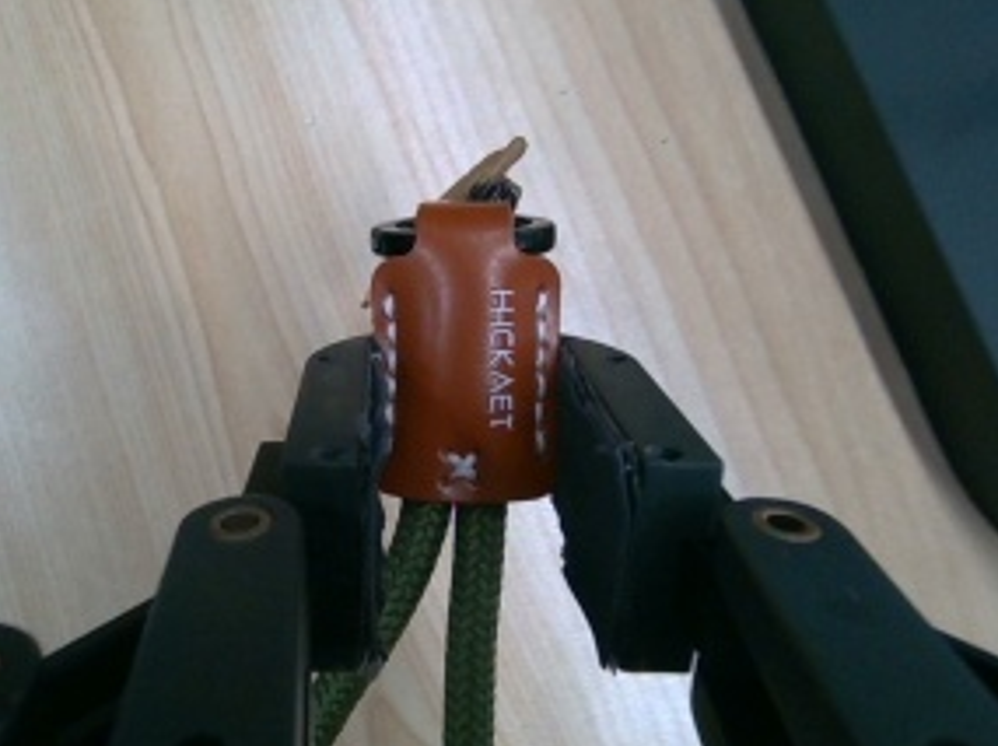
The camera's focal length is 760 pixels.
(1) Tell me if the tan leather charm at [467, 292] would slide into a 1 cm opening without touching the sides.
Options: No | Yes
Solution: No
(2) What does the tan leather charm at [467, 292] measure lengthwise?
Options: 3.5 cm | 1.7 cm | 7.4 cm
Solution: 3.5 cm
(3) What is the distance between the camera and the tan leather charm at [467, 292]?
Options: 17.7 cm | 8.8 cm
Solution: 8.8 cm
